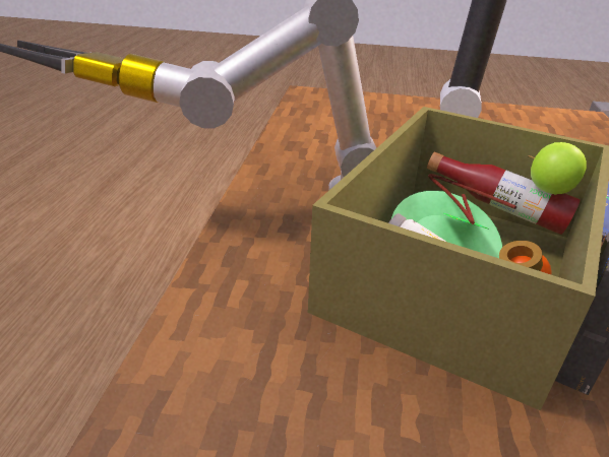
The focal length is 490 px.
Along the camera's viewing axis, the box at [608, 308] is 50.3 cm out.
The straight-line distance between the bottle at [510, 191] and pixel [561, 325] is 31.6 cm.
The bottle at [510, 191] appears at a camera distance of 75.1 cm.
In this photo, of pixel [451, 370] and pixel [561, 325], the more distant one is pixel [451, 370].
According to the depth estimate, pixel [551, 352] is 50.3 cm from the camera.
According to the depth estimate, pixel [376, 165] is 69.4 cm from the camera.
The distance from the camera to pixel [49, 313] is 167.5 cm.
